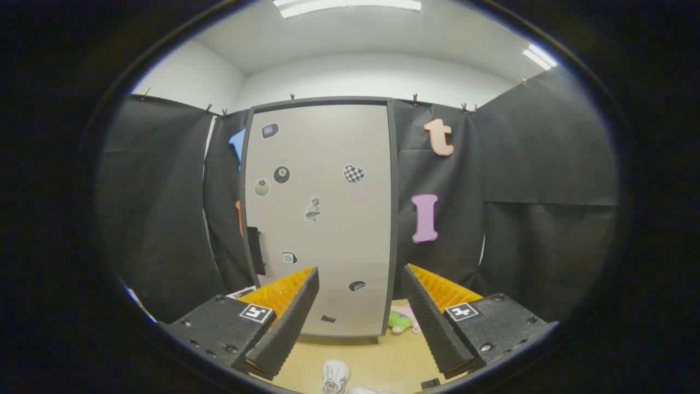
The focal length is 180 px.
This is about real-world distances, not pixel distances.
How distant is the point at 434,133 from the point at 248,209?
1049 millimetres

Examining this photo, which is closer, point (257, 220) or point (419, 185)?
point (257, 220)

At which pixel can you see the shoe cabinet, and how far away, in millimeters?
[320,219], 398 millimeters

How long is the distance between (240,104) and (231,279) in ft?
5.03

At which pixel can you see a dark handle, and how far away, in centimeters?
[255, 250], 38.2 centimeters

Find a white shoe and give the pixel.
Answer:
[334,376]

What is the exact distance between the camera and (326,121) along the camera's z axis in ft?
1.31

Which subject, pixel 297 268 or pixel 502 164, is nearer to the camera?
pixel 297 268

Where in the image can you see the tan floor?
(383,358)

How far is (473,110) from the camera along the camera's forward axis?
2.842 ft

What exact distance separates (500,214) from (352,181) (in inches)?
37.67

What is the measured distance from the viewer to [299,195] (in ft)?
1.31

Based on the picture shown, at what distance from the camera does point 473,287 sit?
896 mm

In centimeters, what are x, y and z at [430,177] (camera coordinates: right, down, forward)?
(43.3, -13.7, 94.2)

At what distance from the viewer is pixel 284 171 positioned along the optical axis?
39.8cm

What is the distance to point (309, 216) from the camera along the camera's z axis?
1.305 ft

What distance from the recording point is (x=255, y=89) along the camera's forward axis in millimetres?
1016

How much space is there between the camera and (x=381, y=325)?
402 mm

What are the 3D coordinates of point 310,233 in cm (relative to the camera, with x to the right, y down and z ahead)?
(-10.4, 9.4, 39.7)

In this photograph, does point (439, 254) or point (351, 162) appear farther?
point (439, 254)

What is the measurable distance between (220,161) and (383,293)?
1222mm
